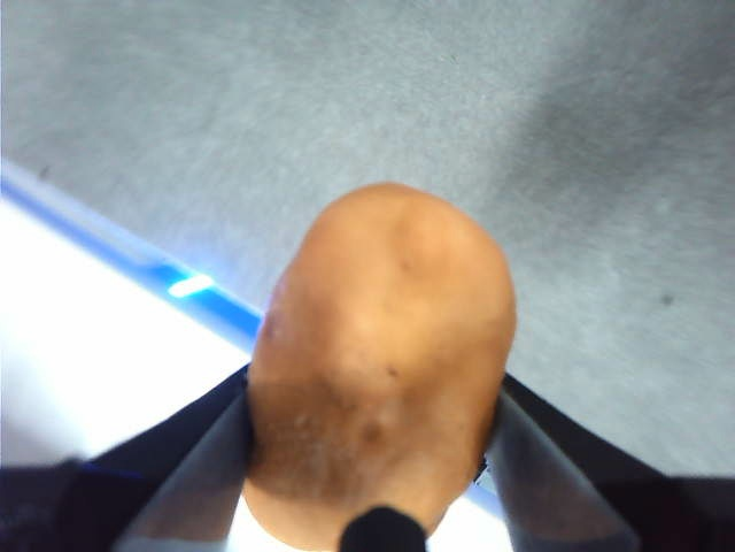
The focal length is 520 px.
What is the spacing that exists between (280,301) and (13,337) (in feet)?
1.015

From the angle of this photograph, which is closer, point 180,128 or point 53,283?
point 180,128

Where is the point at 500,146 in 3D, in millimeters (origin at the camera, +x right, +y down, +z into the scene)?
(63, -65, 265)

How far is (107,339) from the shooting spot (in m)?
0.321

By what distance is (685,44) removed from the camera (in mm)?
242

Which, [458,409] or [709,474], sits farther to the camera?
[709,474]

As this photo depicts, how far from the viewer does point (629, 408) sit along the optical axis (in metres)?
0.290

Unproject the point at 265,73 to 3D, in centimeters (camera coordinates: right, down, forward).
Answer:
(-5.8, -10.5, 27.1)

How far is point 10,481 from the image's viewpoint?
5.6cm

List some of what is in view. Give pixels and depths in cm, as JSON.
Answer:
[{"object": "potato", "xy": [379, 357], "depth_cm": 9.2}]

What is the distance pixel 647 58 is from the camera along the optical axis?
0.806ft

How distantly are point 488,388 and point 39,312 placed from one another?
1.037 feet

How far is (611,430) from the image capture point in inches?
11.59

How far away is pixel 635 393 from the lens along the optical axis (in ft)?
0.942

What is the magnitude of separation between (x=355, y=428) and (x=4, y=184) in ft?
1.044

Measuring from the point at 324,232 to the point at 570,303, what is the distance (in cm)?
21.1

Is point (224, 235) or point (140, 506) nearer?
point (140, 506)

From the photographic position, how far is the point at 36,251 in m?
0.315
